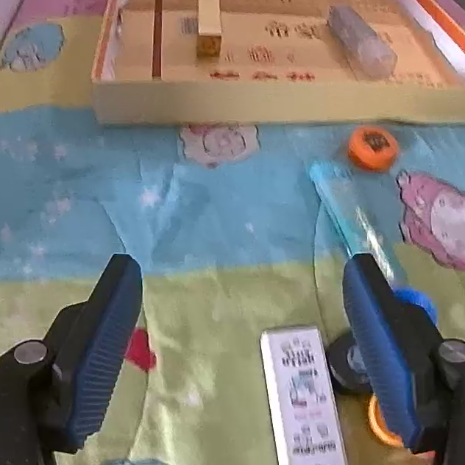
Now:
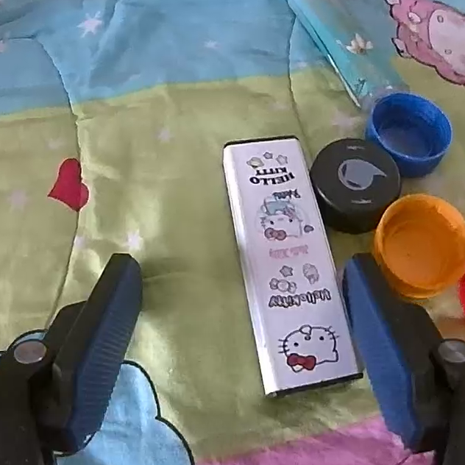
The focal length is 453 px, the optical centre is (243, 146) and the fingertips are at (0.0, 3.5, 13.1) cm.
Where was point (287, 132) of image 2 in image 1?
[310, 319]
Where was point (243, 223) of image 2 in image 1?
[276, 393]
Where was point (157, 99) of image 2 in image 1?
[209, 281]
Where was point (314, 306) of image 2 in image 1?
[324, 453]
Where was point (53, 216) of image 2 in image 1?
[127, 374]
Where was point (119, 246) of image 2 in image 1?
[182, 401]
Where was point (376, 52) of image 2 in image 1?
[384, 242]
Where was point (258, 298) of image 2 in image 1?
[285, 447]
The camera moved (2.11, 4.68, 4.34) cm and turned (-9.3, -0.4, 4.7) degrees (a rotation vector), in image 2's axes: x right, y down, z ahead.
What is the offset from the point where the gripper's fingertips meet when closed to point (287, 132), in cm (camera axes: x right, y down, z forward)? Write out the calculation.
Match in image 1: (310, 319)
Lens distortion: too large to triangulate
Estimated depth ≈ 16.0 cm
Right of the camera = (x − centre x) × depth / focal length = (287 − 243) × 16.0 / 453 = 1.6 cm
Down from the camera = (y − centre y) × depth / focal length = (132 − 146) × 16.0 / 453 = -0.5 cm
From the fingertips = (right, down, depth) − fingertips = (1.6, -0.5, 16.0) − (0.0, 3.5, 13.1) = (1.6, -4.0, 2.9) cm
Between the fingers? no
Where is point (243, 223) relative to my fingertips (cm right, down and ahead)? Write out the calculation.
Match in image 1: (276, 393)
Lens distortion: too large to triangulate
Estimated depth ≈ 12.8 cm
Right of the camera = (x − centre x) × depth / focal length = (243 − 243) × 12.8 / 453 = 0.0 cm
Down from the camera = (y − centre y) × depth / focal length = (223 − 146) × 12.8 / 453 = 2.2 cm
From the fingertips = (right, down, depth) − fingertips = (0.0, 2.2, 12.8) − (0.0, 3.5, 13.1) = (0.0, -1.3, -0.3) cm
Between the fingers? maybe
